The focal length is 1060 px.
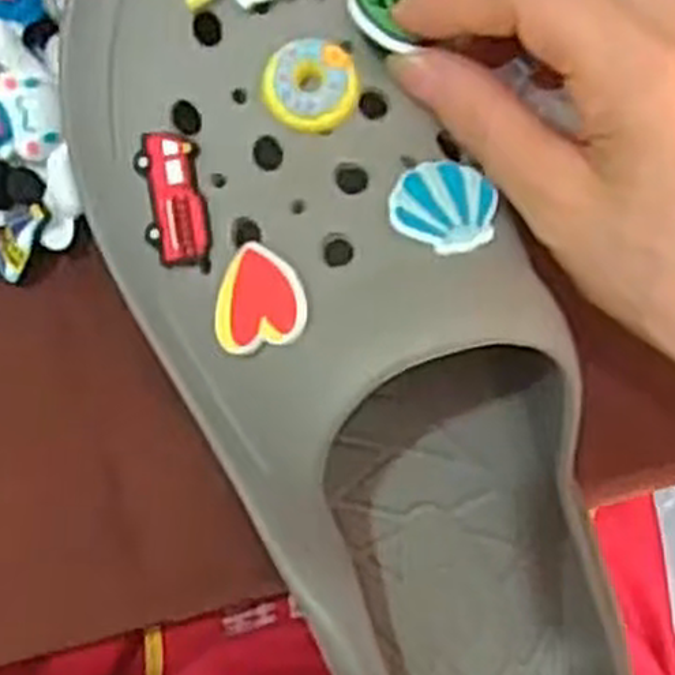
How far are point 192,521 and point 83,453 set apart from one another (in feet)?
0.133

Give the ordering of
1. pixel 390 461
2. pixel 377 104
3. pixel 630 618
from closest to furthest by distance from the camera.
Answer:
pixel 377 104, pixel 390 461, pixel 630 618

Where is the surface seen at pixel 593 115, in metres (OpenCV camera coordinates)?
(0.057, -0.049, 0.235)

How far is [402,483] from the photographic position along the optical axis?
33.0 cm

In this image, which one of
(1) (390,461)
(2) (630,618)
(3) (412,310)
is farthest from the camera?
(2) (630,618)

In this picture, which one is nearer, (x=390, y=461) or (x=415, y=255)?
(x=415, y=255)

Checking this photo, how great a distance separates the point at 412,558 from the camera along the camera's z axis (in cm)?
33.2

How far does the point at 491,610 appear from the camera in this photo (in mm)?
335

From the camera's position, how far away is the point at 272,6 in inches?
10.76

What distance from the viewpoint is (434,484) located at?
331mm

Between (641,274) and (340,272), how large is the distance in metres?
0.071

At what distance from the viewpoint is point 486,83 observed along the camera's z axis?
25.6 centimetres

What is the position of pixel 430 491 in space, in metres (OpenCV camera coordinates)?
(0.029, 0.048, 0.331)

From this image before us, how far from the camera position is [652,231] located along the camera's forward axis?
241 millimetres

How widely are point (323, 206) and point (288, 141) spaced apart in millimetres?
21

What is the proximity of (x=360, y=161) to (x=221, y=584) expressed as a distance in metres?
0.146

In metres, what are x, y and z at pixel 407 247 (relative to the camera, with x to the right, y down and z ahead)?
(0.017, -0.022, 0.255)

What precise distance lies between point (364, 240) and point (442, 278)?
2.3cm

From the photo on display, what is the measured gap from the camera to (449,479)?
1.086 feet

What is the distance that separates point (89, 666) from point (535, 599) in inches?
6.69

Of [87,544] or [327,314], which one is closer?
[327,314]

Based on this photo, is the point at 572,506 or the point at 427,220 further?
the point at 572,506

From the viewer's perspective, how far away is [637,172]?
0.236m
